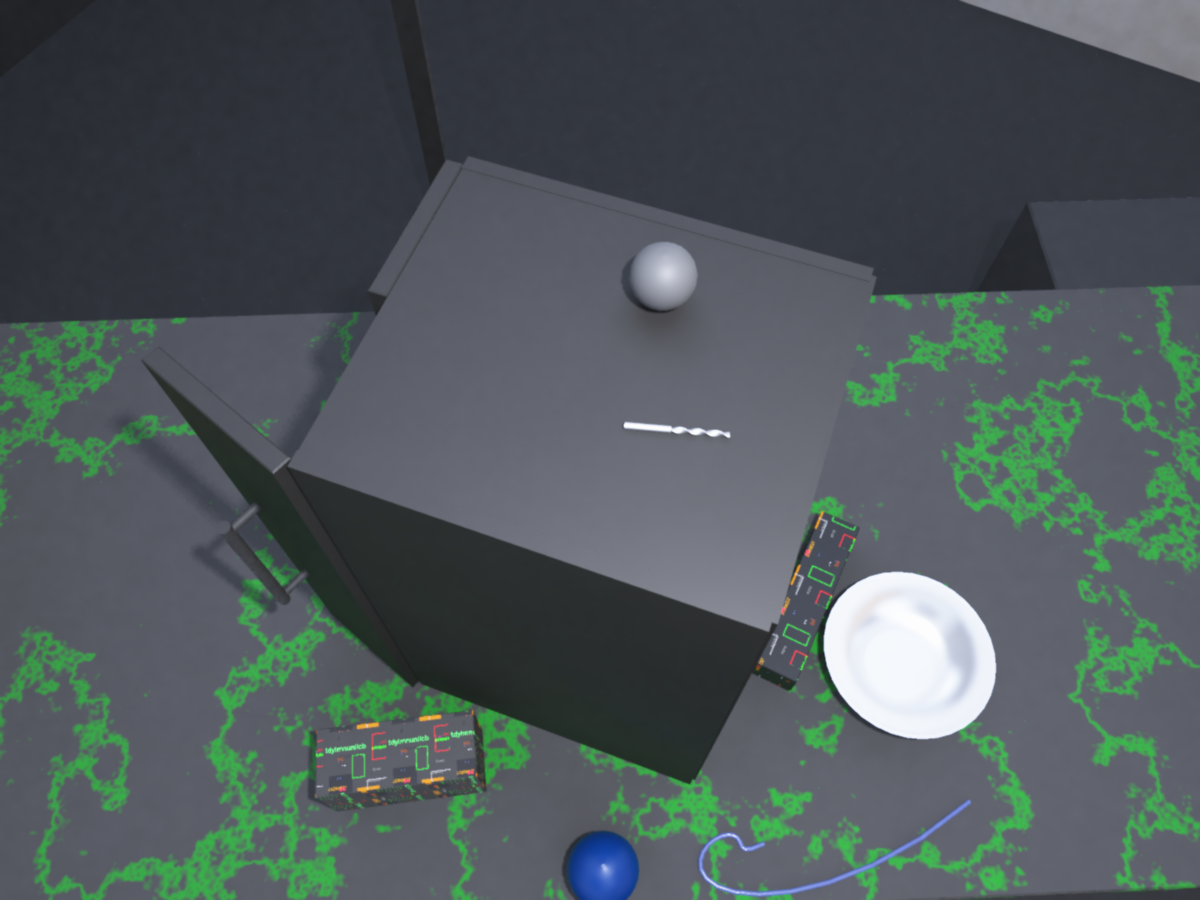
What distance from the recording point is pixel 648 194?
2568 millimetres

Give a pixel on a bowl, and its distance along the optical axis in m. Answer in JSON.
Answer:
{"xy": [909, 655], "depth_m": 1.015}

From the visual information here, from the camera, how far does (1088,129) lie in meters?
2.689

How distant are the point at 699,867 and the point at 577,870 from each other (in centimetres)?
12.7

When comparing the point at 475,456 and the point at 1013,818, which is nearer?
the point at 475,456

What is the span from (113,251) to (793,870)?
2.302 m

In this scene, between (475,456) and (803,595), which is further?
(803,595)

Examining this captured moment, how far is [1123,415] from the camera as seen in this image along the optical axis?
1.160 meters

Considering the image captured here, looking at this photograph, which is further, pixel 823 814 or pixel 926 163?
pixel 926 163

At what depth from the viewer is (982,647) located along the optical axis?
988mm

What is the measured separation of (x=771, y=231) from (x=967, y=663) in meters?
1.709

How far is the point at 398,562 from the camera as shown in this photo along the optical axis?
25.75 inches

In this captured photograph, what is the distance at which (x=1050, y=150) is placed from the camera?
2.650 m

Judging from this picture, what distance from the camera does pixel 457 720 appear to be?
89.8 cm

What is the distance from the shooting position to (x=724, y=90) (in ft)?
9.045

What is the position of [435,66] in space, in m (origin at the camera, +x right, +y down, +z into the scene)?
(-0.480, -1.118, 2.800)

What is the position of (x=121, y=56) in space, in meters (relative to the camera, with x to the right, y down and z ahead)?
(-1.403, -1.154, 2.815)

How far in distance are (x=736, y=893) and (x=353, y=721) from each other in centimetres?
41.4
